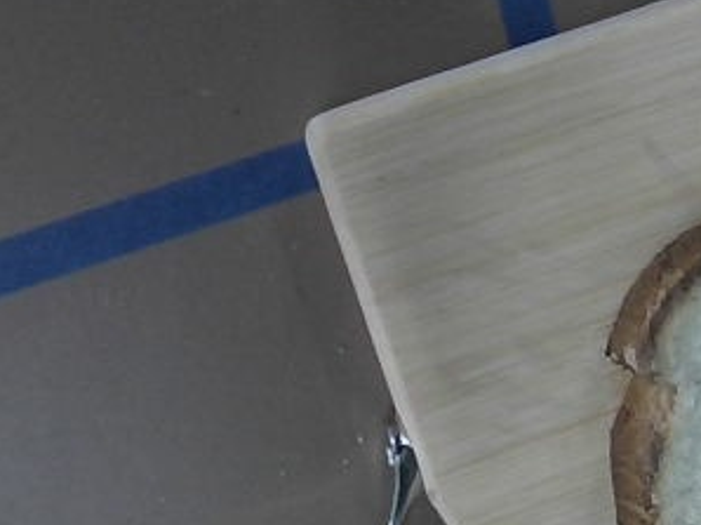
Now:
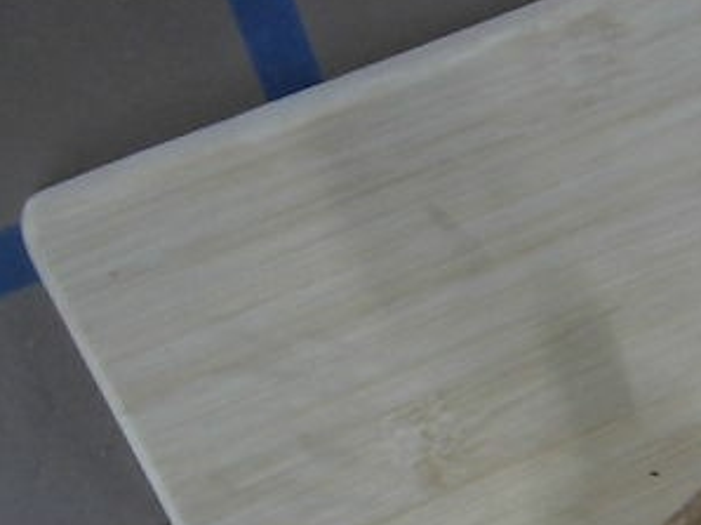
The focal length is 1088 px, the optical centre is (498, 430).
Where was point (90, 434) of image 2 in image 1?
[334, 332]
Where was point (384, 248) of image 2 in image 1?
[603, 174]
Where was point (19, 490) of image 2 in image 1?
[271, 378]
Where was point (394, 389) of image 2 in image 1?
[600, 303]
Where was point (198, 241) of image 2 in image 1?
[452, 156]
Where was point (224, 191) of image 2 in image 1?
[477, 114]
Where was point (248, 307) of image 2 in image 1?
[486, 218]
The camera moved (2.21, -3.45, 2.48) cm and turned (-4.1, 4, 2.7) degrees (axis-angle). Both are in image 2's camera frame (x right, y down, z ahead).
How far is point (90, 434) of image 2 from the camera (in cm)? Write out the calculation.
Same point in image 1: (334, 332)
Lens distortion: small
With the camera's turn undone = (334, 332) rotated by (4.1, -4, -2.7) degrees = (247, 261)
Shift in y = 261 − 434 = -173 px
Pixels from centre = 261 − 430 = -169 px
Depth = (focal length × move down − pixels from centre × move ahead) ÷ shift = (1088 × (-3.45) − (-169) × 2.48) ÷ (-173) = (-3753.6 − (-419.12)) ÷ (-173) = -3334.48 ÷ (-173) = 19.3 cm
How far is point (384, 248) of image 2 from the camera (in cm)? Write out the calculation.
Same point in image 1: (603, 174)
Lens distortion: small
With the camera's turn undone = (603, 174) rotated by (4.1, -4, -2.7) degrees = (514, 88)
Shift in y = 88 − 248 = -160 px
Pixels from centre = 88 − 430 = -342 px
Depth = (focal length × move down − pixels from centre × move ahead) ÷ shift = (1088 × (-3.45) − (-342) × 2.48) ÷ (-160) = (-3753.6 − (-848.16)) ÷ (-160) = -2905.44 ÷ (-160) = 18.2 cm
